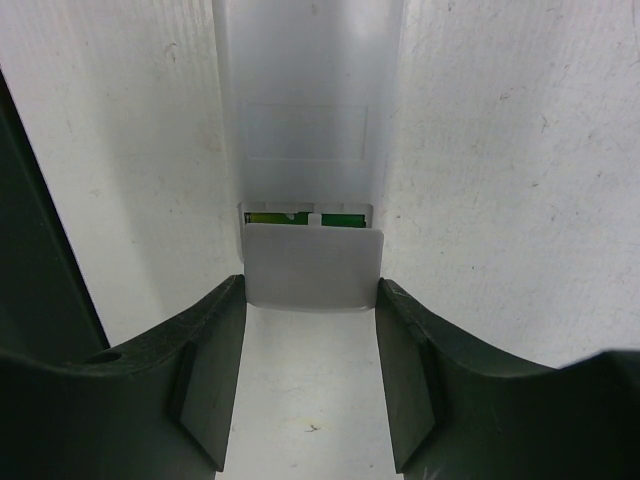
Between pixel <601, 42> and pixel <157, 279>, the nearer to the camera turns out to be pixel <601, 42>.
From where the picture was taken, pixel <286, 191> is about 15.5 cm away.
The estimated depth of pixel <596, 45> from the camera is 12.8 cm.
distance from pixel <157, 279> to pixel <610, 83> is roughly 19.5 cm
